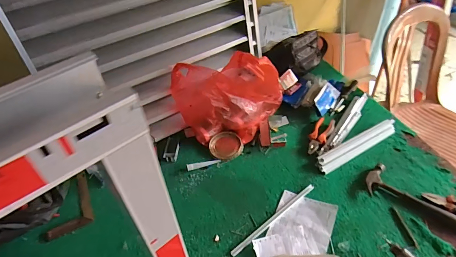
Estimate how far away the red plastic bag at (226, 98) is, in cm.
89.8
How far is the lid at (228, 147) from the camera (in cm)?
93.8
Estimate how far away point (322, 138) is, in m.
0.938
